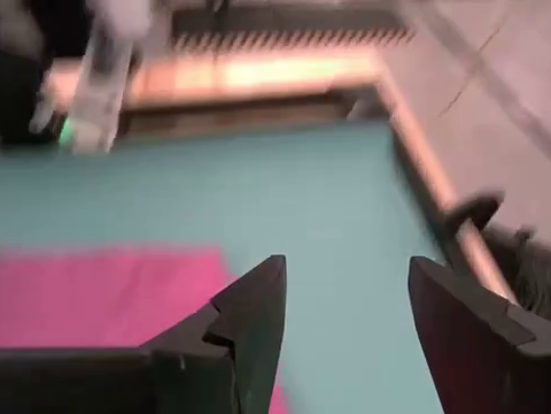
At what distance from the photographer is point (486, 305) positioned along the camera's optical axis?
69 millimetres

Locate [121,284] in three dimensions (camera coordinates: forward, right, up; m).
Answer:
(0.312, -0.123, -0.063)

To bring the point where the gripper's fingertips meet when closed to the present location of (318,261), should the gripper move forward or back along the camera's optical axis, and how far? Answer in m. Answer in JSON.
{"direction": "forward", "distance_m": 0.219}

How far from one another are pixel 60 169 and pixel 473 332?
418 mm

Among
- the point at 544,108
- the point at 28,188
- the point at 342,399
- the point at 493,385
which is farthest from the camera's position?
the point at 544,108

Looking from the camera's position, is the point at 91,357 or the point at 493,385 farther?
the point at 493,385

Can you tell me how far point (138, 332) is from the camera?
0.942 feet

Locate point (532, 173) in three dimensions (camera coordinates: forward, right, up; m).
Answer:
(1.463, 1.077, 0.142)

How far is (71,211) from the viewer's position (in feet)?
1.19

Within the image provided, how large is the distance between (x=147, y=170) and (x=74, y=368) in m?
0.38

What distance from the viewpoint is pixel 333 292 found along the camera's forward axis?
0.31 meters

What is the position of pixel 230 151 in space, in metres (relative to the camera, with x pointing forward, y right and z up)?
(0.415, -0.048, 0.061)

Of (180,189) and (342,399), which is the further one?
(180,189)

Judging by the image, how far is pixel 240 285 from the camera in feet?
0.28

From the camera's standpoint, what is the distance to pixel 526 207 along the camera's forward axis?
1.34 meters

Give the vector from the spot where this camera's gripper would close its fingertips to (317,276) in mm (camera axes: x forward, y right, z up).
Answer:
(210, 15, -41)

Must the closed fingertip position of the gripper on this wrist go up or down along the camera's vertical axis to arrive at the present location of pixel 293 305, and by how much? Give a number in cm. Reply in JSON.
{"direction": "down", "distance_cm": 6.0}

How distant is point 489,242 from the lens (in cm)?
33.2

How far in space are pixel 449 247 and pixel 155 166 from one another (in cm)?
30.3

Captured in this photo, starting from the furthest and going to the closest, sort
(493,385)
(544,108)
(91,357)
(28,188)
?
(544,108) > (28,188) > (493,385) > (91,357)

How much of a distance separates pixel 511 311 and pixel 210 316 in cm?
5.7

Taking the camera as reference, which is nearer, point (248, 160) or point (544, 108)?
point (248, 160)

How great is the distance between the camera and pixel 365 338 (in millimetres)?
283

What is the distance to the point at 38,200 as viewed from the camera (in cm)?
36.9

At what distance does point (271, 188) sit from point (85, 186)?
180 mm

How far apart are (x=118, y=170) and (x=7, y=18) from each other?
148mm

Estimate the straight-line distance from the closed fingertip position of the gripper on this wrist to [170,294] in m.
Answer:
0.23
